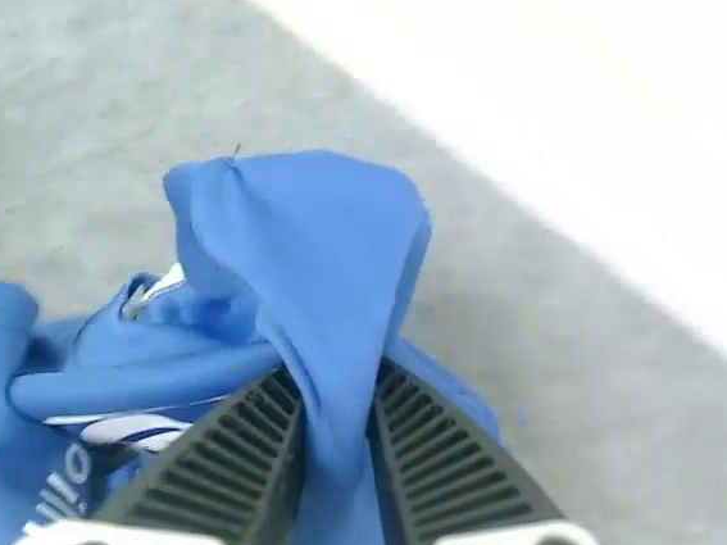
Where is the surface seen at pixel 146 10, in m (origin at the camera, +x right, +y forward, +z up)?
(-0.134, 0.364, 0.163)

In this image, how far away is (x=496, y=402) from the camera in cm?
35.3

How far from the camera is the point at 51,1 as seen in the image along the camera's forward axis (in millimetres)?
348

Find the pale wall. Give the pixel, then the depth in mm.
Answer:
[580, 110], 391 mm

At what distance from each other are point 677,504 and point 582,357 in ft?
0.361

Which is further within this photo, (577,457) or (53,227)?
(577,457)

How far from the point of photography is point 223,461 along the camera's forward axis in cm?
9.5

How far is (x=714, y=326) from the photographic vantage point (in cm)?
42.4

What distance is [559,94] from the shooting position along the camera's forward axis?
0.390 metres

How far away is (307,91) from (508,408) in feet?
0.788

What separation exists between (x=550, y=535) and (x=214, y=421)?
0.188ft

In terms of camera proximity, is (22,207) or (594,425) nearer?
(22,207)

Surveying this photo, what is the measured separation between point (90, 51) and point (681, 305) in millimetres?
431

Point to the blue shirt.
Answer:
(304,243)

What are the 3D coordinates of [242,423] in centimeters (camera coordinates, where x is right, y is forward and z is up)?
(-2.1, 10.3, -2.6)

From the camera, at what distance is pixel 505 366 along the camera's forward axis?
362mm

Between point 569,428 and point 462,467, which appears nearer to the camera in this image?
point 462,467

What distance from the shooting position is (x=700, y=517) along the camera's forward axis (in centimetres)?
37.1

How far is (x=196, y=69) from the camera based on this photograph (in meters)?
0.362
